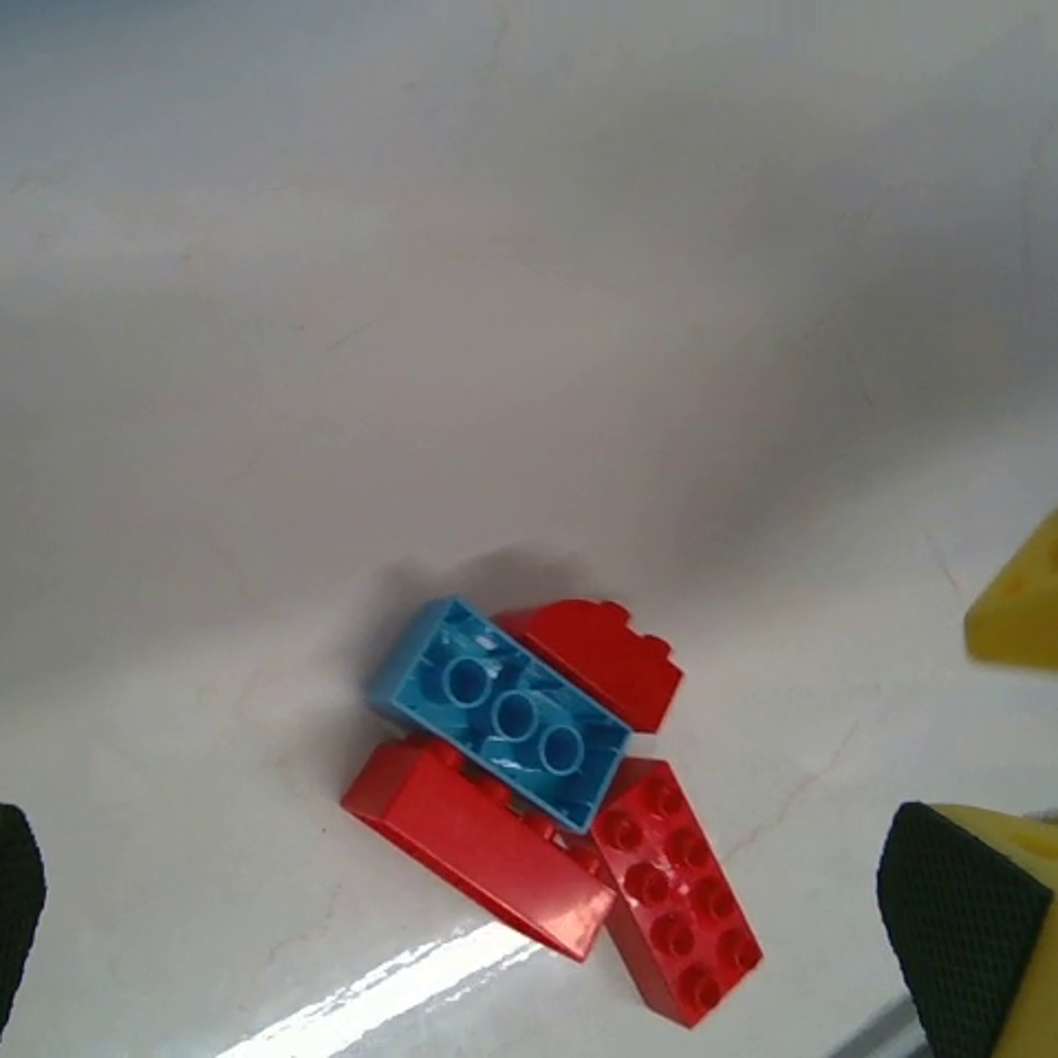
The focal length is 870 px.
[request] The small red lego seen at (452, 821) width?
[reply] 2.2 cm
[request] What is the longest measurement of the small red lego seen at (452, 821)?
[reply] 6.9 cm
[request] Where along the depth axis is the small red lego seen at (452, 821), counting from the camera?
[reply] 20.1 cm
